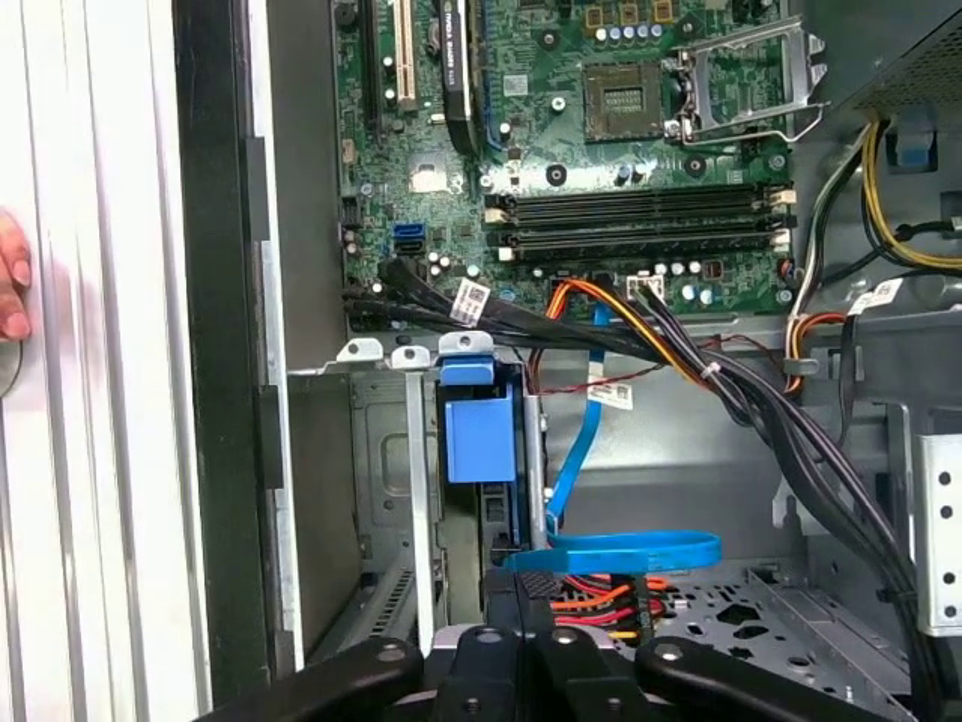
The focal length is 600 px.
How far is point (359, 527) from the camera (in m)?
0.349
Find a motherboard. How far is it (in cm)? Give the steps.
Pixel: (522, 154)
Opposite edges: (340, 157), (789, 157)
Size in the image = 789 - 340 = 449 px
True size ~ 24.6 cm
Depth = focal length * true size / size in the image = 600 * 24.6 / 449 = 32.9 cm
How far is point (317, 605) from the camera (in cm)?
25.1
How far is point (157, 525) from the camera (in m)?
0.364
